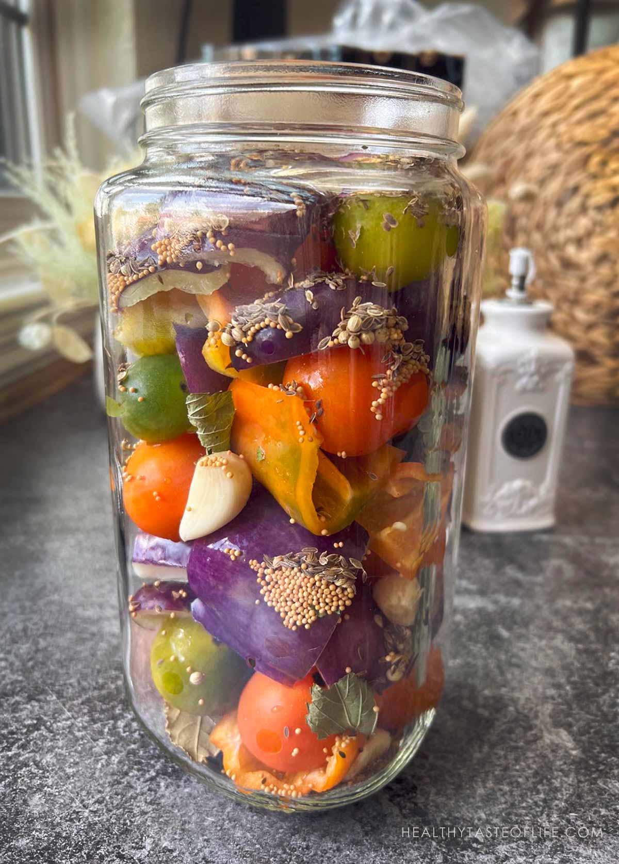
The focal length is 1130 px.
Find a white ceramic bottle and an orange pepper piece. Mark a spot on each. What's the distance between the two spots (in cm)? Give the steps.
White ceramic bottle: pixel (517, 409), depth ≈ 59.4 cm
Orange pepper piece: pixel (303, 459), depth ≈ 33.0 cm
Gap across the image ≈ 11.3 cm
Depth gap = 59.4 − 33.0 = 26.4 cm
Distance = √(gap across the image² + depth gap²) = √(11.3² + 26.4²) = 28.7 cm
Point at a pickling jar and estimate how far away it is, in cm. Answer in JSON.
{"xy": [287, 419], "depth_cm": 33.0}
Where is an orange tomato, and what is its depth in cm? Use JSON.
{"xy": [356, 397], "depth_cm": 33.1}
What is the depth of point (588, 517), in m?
0.629
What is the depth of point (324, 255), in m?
0.328
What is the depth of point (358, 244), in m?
0.328
